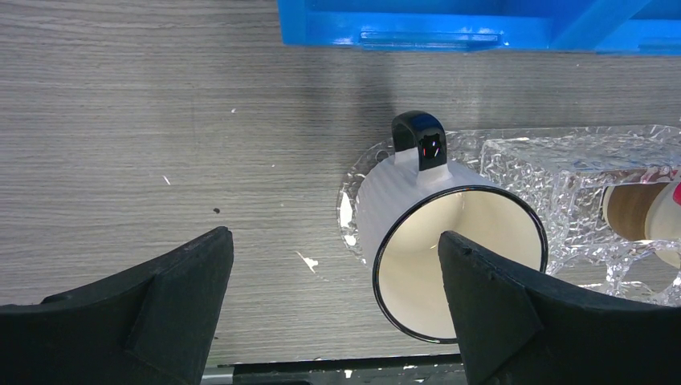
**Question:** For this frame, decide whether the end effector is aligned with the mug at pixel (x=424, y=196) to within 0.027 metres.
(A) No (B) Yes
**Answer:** A

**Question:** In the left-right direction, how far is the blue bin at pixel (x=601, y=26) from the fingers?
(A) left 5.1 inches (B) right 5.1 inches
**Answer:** B

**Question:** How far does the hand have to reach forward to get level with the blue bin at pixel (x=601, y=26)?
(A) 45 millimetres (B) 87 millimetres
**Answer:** B

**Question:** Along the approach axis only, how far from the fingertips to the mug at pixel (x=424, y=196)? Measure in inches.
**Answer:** 0.7 inches

